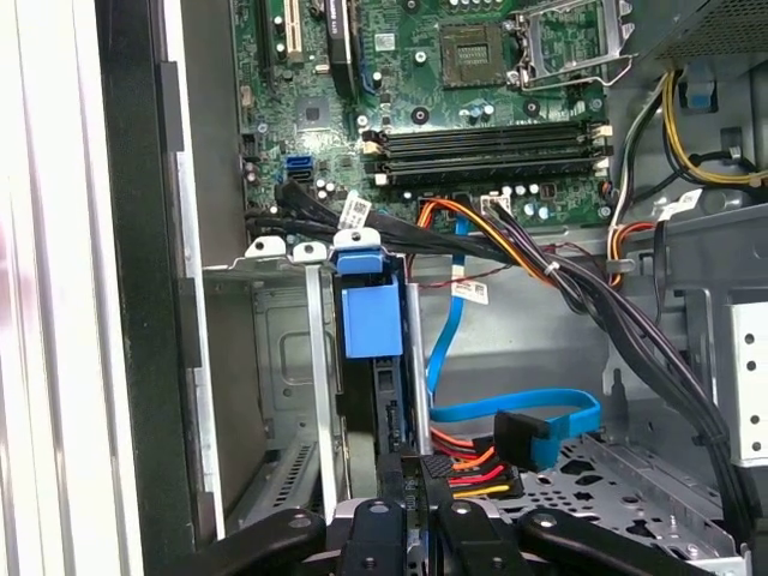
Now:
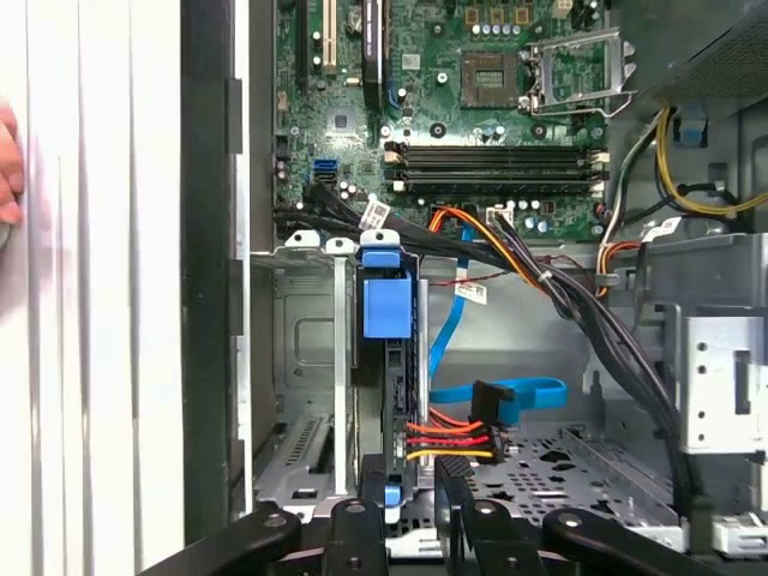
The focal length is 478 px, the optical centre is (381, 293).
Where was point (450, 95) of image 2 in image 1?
[431, 76]
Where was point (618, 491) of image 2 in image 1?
[656, 507]
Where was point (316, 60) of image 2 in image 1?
[279, 48]
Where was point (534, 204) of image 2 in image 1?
[533, 188]
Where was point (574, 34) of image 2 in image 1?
out of view
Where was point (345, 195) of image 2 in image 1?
[322, 194]
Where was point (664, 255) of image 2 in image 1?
[685, 233]
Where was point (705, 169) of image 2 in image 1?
[717, 136]
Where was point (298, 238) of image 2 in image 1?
[259, 246]
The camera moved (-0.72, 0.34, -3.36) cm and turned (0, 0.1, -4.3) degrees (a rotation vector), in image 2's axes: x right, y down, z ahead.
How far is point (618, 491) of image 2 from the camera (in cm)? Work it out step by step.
In image 1: (656, 507)
Lens distortion: small
Without the rotation = (656, 507) rotated by (0, -0.1, 4.3) degrees = (638, 527)
Parallax in y = 527 - 491 = 36 px
Pixels from centre = 527 - 293 = 234 px
Depth = (focal length · move down - pixels from centre · move ahead) / parallax = (478 · 0.34 - 234 · (-3.36)) / 36 = (162.52 - (-786.24)) / 36 = 948.76 / 36 = 26.4 cm
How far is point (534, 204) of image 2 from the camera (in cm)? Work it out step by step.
In image 1: (533, 188)
Lens distortion: small
Without the rotation = (533, 188) rotated by (0, -0.1, 4.3) degrees = (540, 200)
Parallax in x = 540 - 534 = 6 px, too small to triangulate
Estimated depth ≈ 34.2 cm
